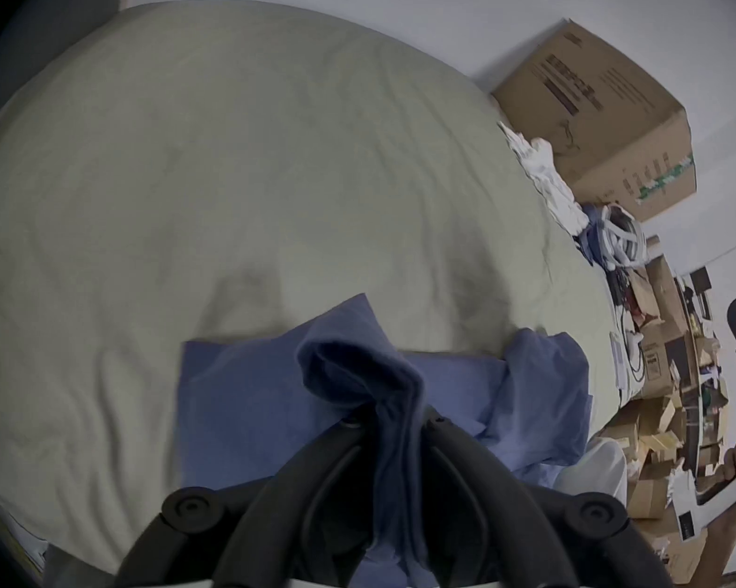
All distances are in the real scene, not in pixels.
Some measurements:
What's the spatial distance between the spot at pixel column 255, row 333 and the spot at pixel column 477, row 143? Round it. Answer: 54 cm
Report the depth value at the spot at pixel column 275, row 98. Round it. Answer: 28 cm
The spot at pixel column 246, row 469 is how far from the camera? Round it. Answer: 14 cm
Which is farther away in this picture, the spot at pixel column 477, row 143 or the spot at pixel column 255, row 333? Answer: The spot at pixel column 477, row 143
Next: the spot at pixel column 249, row 312 or the spot at pixel column 307, row 66, which is closer to the camera? Answer: The spot at pixel column 249, row 312
Tell me the distance between the camera and the spot at pixel column 452, row 410. Round it. Answer: 21 cm
